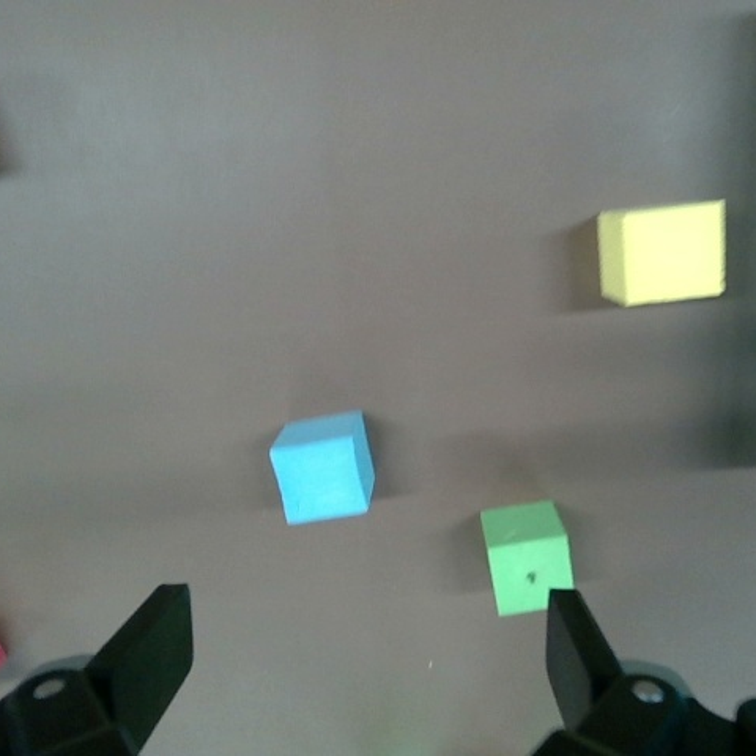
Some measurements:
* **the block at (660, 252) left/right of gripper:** right
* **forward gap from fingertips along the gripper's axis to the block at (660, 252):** 9.6 inches
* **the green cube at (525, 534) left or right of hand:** right
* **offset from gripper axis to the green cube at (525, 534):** 3.9 inches right and 3.7 inches down
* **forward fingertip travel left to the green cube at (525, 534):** 11.6 inches
